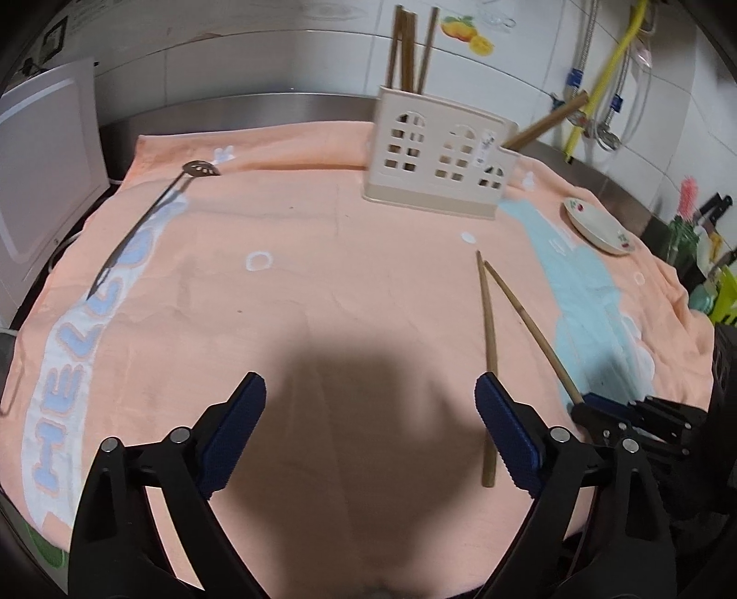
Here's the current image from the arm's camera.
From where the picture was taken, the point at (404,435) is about 6.0 in away.
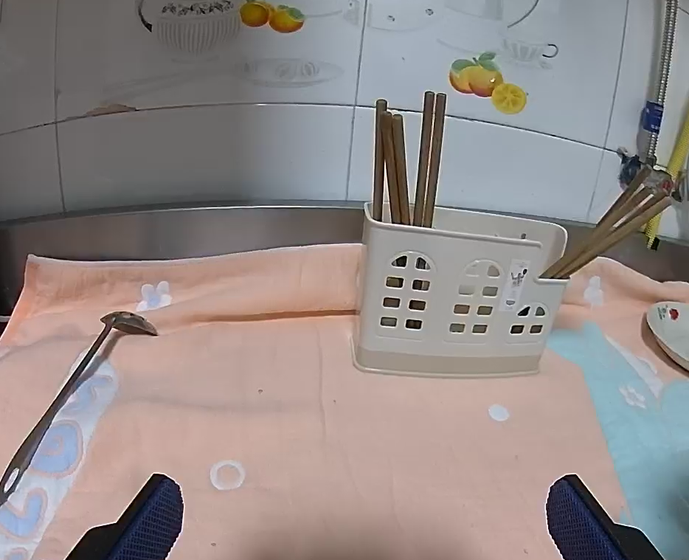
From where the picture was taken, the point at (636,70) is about 18.3 in away.
